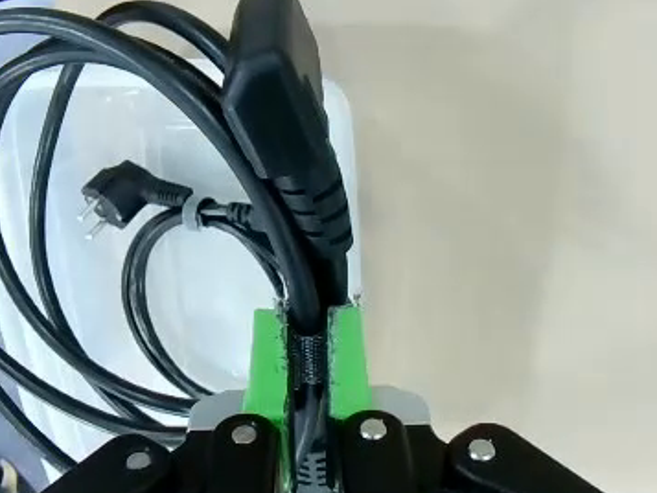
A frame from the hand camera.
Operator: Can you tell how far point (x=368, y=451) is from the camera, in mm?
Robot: Roughly 104mm
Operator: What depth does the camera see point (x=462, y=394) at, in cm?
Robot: Roughly 40.1cm
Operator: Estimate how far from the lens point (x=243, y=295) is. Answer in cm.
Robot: Roughly 42.7cm
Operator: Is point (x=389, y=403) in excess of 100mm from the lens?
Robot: Yes
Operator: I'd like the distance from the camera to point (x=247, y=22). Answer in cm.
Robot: Roughly 12.2cm
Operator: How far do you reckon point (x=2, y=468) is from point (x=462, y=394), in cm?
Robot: Roughly 281.3cm
